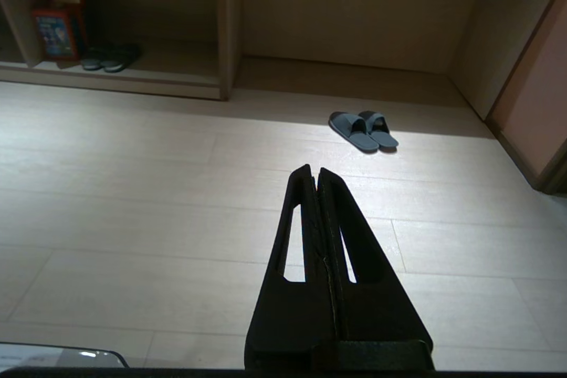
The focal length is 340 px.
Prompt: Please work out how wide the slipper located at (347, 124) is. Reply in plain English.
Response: 0.1 m or so.

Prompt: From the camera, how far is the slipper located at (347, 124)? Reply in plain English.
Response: It's about 1.4 m away.

